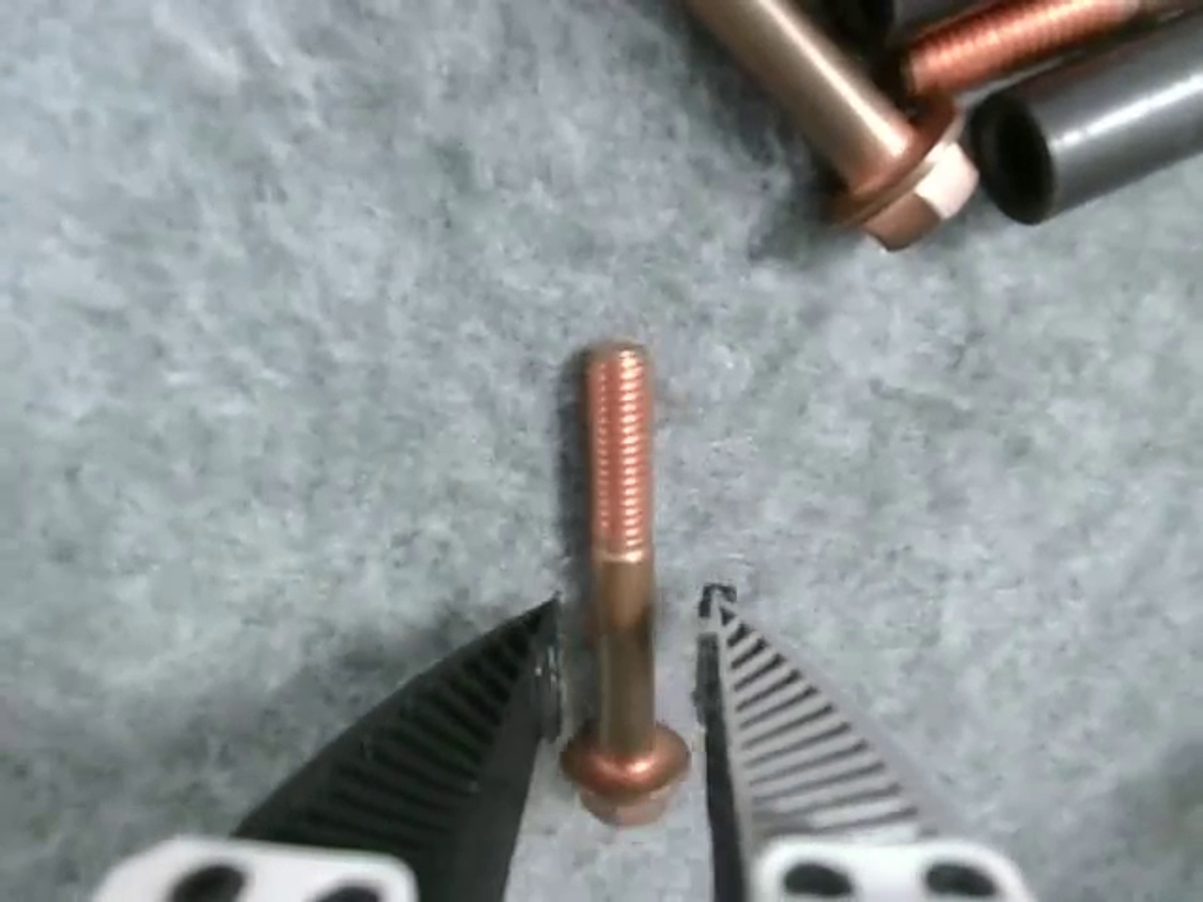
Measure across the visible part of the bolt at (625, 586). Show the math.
Actual size ≈ 7.0 cm
Edges: (625, 344), (625, 797)
Apparent size = 797 − 344 = 453 px
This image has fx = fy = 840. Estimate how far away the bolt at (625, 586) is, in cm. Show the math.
Distance = focal length × actual size ÷ apparent size = 840 × 7.0 ÷ 453 = 13.0 cm
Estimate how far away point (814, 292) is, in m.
0.120
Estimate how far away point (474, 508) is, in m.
0.128
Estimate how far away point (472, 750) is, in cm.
9.4
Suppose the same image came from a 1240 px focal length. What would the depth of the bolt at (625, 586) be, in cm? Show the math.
Distance = focal length × actual size ÷ apparent size = 1240 × 7.0 ÷ 453 = 19.2 cm
